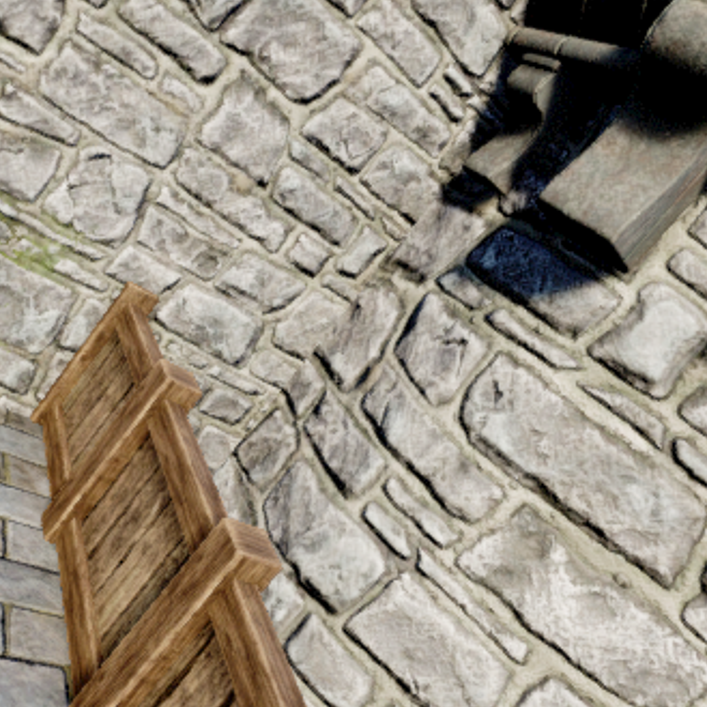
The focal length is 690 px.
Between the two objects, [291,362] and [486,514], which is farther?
[291,362]

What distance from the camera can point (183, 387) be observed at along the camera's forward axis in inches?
145

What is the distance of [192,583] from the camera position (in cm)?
287

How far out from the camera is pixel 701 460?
4.29 meters

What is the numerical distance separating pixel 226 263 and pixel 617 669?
332 centimetres

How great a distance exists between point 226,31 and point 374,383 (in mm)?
2546

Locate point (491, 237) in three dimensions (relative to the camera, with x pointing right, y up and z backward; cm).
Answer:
(88, 80, -476)

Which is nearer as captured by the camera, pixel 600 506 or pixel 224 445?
pixel 600 506

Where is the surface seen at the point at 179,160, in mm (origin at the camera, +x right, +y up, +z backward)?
(-1111, 1234, -4136)

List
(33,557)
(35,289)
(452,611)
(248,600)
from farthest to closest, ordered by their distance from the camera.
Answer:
(452,611)
(35,289)
(33,557)
(248,600)

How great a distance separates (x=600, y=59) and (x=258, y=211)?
227 cm

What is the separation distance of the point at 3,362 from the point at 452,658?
3365 mm

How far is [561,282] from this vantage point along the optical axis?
438cm

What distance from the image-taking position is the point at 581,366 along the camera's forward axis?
4.31m

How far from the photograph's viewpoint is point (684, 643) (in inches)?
174

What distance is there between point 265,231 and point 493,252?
1.52 m

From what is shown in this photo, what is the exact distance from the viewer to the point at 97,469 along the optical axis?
3.73 meters

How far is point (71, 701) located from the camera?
325 cm

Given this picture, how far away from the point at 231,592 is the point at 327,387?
2.55m

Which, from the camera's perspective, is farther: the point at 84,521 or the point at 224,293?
the point at 224,293

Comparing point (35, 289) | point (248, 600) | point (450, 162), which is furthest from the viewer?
point (450, 162)

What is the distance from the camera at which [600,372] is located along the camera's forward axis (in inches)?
169

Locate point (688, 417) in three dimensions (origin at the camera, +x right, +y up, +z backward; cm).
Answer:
(179, -31, -427)
